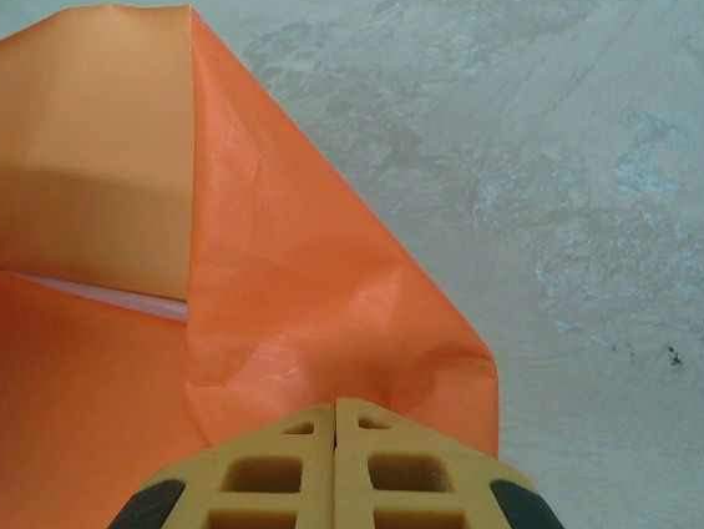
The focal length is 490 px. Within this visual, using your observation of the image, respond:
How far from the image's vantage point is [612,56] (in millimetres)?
308

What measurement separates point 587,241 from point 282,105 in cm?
21.7

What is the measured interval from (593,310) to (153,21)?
23.0 centimetres

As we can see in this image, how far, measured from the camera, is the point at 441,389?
10.1cm

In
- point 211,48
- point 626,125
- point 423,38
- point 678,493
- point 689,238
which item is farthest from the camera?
point 423,38

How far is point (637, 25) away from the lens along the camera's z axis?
314 mm

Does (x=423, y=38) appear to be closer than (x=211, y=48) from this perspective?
No

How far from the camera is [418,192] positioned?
0.957 feet

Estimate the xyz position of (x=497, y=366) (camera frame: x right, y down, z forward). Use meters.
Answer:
(0.070, 0.049, 0.242)

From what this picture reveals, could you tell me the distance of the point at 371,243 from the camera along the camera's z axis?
0.095 meters

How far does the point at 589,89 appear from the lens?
0.986 feet

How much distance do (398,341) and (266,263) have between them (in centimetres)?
3.0

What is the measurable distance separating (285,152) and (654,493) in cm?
21.4

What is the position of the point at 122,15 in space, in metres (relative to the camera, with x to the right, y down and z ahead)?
(-0.044, -0.048, 0.091)

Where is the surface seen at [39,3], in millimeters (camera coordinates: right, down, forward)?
(-314, -262, 469)

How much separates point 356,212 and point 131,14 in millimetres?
57

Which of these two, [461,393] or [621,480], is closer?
[461,393]

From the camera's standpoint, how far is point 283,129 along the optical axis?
0.091 meters

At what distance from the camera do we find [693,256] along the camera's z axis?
9.70 inches

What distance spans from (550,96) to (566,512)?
9.04 inches

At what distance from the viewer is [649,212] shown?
26.0 centimetres

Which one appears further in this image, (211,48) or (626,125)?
(626,125)

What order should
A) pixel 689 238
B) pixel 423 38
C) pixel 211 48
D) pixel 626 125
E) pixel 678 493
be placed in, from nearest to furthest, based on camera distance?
pixel 211 48, pixel 678 493, pixel 689 238, pixel 626 125, pixel 423 38
